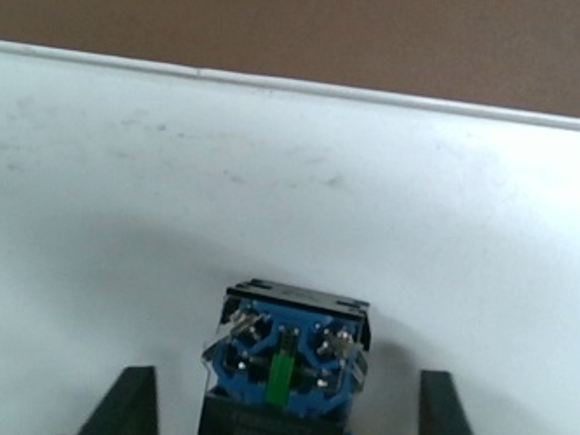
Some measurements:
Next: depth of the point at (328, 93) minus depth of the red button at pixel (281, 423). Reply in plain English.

It's 1.4 inches farther away.

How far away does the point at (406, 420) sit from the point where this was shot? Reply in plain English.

Looks like 7.3 inches.

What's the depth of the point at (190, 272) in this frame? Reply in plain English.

I'd estimate 7.7 inches.

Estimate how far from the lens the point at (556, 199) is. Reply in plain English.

I'd estimate 6.9 inches.

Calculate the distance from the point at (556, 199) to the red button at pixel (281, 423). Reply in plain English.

Just about 3.6 inches.

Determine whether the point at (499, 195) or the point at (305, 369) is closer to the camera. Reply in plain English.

The point at (305, 369) sits closer.

